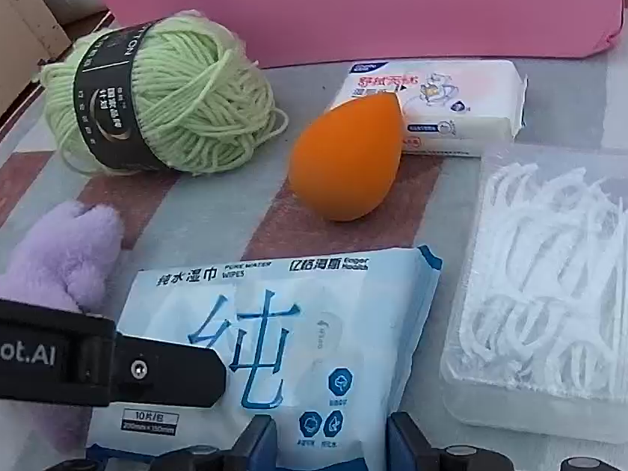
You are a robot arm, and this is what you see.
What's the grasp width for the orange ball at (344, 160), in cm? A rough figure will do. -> Maybe 4 cm.
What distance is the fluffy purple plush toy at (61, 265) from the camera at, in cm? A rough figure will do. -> Estimated at 23 cm.
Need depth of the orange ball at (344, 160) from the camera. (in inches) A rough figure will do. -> The orange ball at (344, 160) sits about 8 in away.
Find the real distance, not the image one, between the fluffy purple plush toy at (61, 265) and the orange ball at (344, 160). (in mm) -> It comes to 131 mm.
